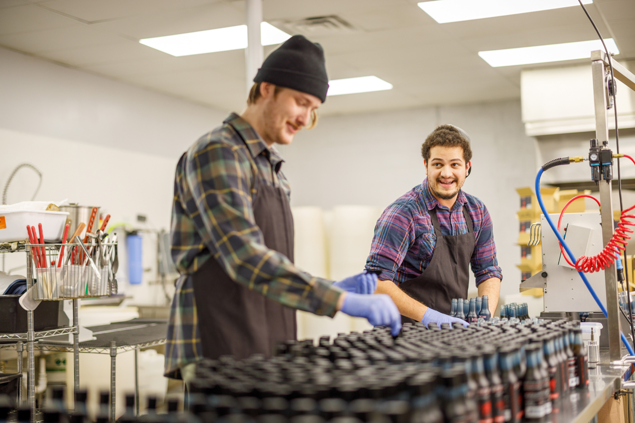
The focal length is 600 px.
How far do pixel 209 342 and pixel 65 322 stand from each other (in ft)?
6.30

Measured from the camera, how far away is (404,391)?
100cm

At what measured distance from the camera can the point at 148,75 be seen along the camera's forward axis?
18.1ft

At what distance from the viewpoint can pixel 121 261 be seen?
18.1 feet

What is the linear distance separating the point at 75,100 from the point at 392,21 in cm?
285

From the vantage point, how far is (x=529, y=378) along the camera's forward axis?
1.26m

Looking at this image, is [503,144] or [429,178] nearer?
[429,178]

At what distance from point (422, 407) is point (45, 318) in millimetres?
2515

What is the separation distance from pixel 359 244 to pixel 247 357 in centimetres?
476

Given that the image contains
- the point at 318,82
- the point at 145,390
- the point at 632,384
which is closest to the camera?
the point at 318,82

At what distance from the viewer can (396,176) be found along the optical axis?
7223mm

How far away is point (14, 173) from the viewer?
4598 millimetres

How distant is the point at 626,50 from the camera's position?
5145mm

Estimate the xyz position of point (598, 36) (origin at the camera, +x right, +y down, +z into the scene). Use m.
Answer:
(2.23, -1.39, 4.73)

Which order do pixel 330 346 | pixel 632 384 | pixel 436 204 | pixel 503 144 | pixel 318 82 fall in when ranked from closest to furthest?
pixel 330 346, pixel 318 82, pixel 632 384, pixel 436 204, pixel 503 144

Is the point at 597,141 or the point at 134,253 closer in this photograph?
the point at 597,141

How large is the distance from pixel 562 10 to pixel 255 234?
3.58m

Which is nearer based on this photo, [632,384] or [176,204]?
[176,204]

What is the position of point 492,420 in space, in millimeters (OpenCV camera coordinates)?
(335, 401, 1142)

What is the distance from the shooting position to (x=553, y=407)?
4.54 ft

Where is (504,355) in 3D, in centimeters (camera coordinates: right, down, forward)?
(38, 29, 120)

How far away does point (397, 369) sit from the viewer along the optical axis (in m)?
1.10

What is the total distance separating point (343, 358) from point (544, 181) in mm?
4913
